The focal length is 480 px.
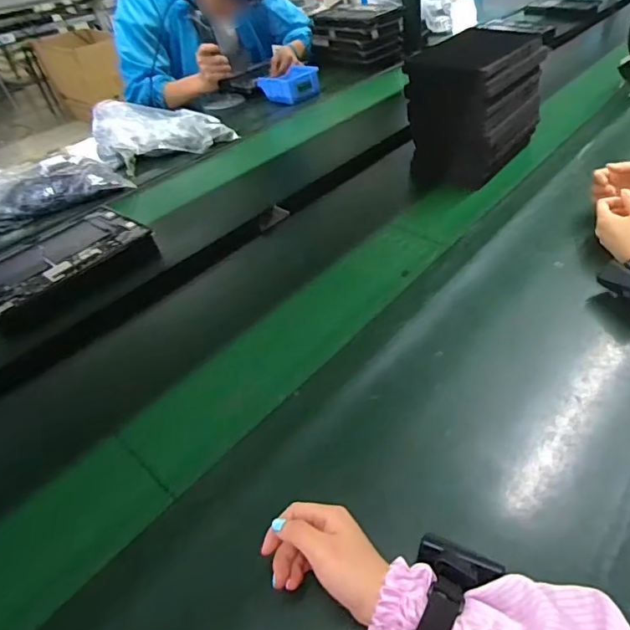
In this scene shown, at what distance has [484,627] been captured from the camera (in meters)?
0.328

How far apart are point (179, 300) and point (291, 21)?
113.7 cm

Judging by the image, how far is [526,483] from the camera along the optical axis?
45.7 centimetres

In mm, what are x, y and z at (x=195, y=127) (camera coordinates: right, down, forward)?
(-244, -402, 1041)

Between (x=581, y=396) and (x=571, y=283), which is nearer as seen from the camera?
(x=581, y=396)

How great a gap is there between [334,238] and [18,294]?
49.9 cm

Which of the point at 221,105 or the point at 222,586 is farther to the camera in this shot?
the point at 221,105

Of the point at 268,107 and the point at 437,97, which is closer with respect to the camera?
the point at 437,97

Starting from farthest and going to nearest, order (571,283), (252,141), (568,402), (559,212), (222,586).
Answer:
(252,141) > (559,212) > (571,283) > (568,402) > (222,586)

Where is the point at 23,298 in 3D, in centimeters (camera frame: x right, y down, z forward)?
(-39.5, -2.7, 73.4)

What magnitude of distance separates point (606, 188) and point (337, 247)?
0.484 metres

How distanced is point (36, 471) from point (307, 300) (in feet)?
1.191

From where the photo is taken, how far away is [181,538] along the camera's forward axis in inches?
19.01

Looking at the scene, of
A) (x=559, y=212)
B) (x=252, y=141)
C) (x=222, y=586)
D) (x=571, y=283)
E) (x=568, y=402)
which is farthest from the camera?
(x=252, y=141)

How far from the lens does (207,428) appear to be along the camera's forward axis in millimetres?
589

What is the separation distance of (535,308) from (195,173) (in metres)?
0.788

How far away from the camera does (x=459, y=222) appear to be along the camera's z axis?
2.467ft

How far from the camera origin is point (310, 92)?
48.13 inches

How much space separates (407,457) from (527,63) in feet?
2.292

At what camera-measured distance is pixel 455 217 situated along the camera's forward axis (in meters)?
0.772

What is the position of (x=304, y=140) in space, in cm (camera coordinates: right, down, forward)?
(-1.7, -40.7, 110.2)

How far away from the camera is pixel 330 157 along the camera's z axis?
3.748ft

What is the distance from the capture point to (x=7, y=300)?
72.6 cm
